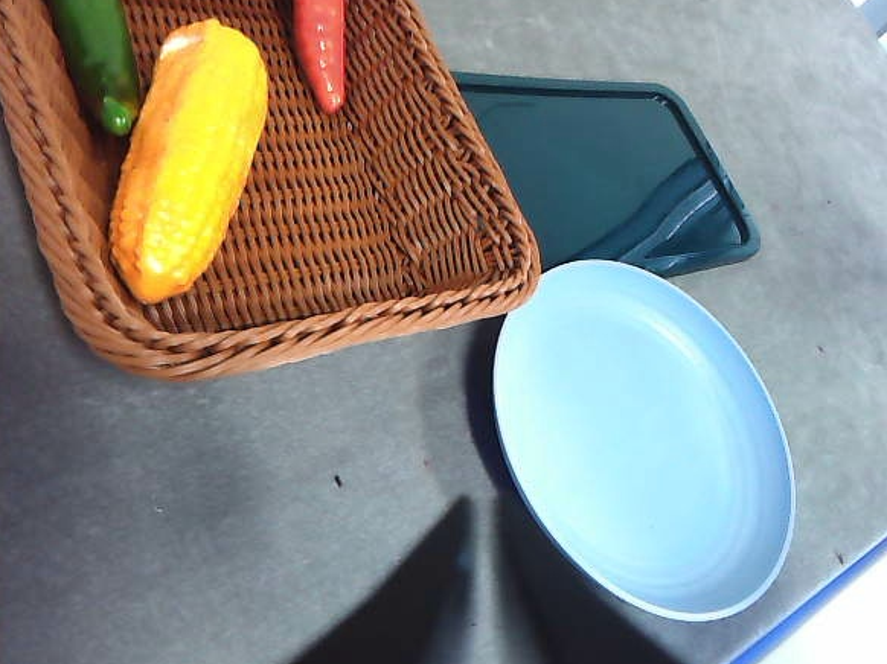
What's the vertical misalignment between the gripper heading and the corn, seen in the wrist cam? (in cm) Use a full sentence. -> Looking through the wrist camera, the vertical separation between the gripper's forward line and the corn is 4.6 cm up.
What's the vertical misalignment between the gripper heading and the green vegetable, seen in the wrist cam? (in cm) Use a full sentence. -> Looking through the wrist camera, the vertical separation between the gripper's forward line and the green vegetable is 8.9 cm up.
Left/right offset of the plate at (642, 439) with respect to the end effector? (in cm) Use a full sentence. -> Lining my fingers up with the plate takes a sideways move of 8.9 cm right.
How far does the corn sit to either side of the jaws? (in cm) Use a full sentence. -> The left-right offset of the corn with respect to the end effector is 11.8 cm left.
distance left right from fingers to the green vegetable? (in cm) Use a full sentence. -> The off-center distance of the green vegetable from the gripper centerline is 17.1 cm left.
